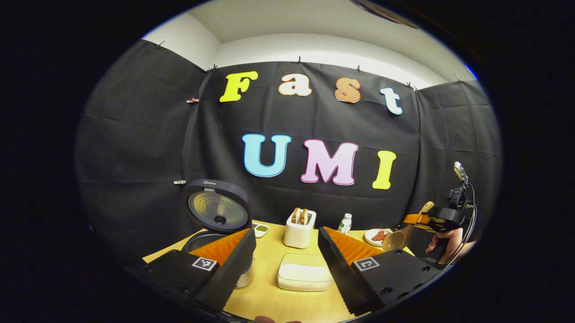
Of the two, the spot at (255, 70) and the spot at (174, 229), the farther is the spot at (255, 70).
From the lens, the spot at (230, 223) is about 433 mm away.
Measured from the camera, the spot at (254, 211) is 969 mm away.
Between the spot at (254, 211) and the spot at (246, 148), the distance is 517 mm.
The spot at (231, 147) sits 971 mm from the camera.
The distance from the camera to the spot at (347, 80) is 851 mm.
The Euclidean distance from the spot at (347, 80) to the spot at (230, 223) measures 1226 mm.
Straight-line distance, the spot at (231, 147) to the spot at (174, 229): 896 mm.
